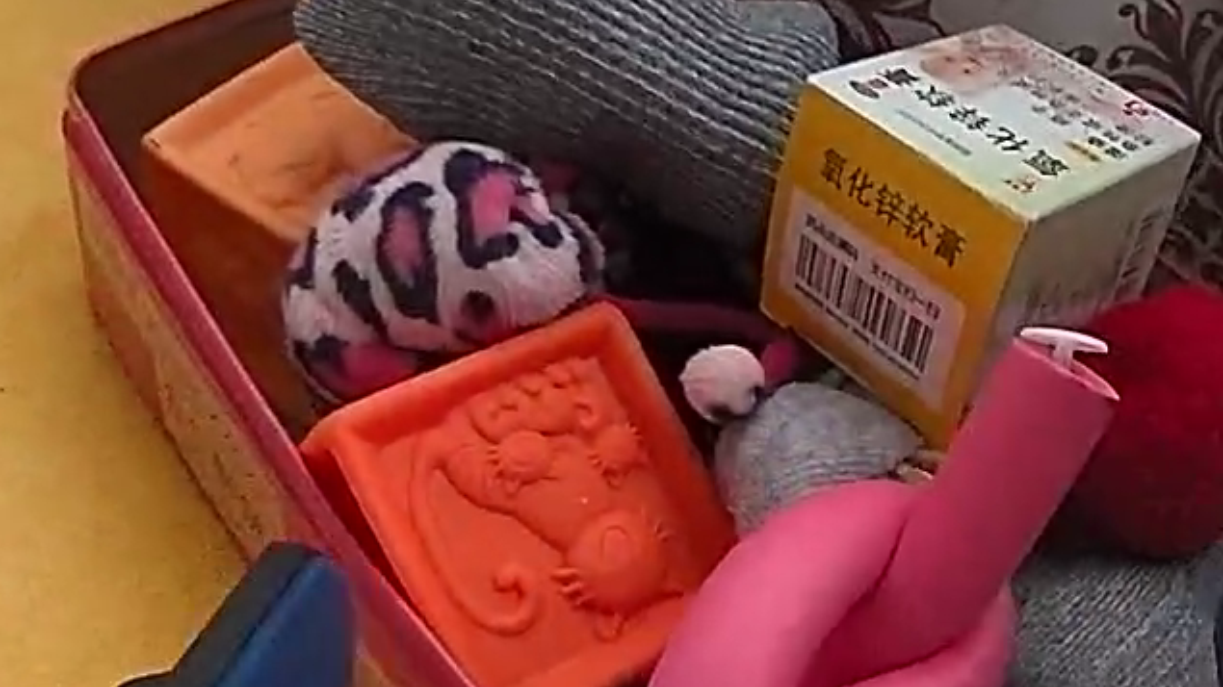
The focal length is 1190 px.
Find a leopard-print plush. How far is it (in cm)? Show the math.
Position in the image: (428, 256)
Endpoints: (390, 162), (466, 353)
Size in the image = √((466 - 390)² + (353 - 162)²) = 206 px
Physical size ≈ 3.2 cm
Depth = focal length · physical size / size in the image = 1190 · 3.2 / 206 = 18.5 cm
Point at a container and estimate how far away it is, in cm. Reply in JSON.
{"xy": [226, 414], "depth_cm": 18.1}
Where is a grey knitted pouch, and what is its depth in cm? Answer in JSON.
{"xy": [555, 10], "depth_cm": 18.6}
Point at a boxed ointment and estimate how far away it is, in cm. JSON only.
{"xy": [960, 201], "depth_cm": 16.2}
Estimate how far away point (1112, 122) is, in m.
0.184
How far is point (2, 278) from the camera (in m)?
0.237
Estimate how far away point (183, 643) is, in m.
0.190
